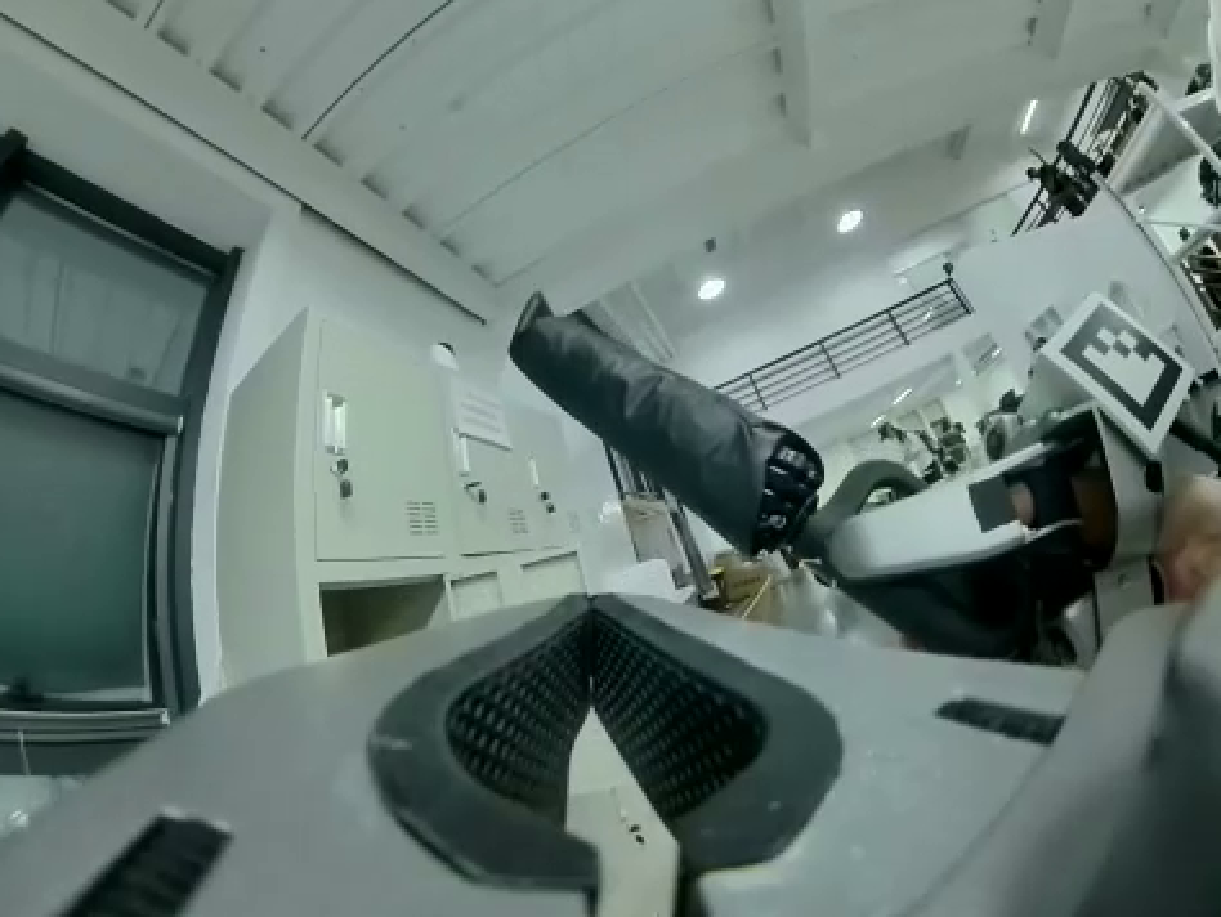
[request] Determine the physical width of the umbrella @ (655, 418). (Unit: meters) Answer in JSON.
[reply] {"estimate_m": 0.055}
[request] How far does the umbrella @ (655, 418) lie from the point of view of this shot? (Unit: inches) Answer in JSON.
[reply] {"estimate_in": 7.9}
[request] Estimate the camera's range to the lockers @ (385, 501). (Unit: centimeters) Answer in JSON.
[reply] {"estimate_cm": 60.4}
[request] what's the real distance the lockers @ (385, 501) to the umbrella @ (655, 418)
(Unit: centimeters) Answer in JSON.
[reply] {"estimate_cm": 56.5}
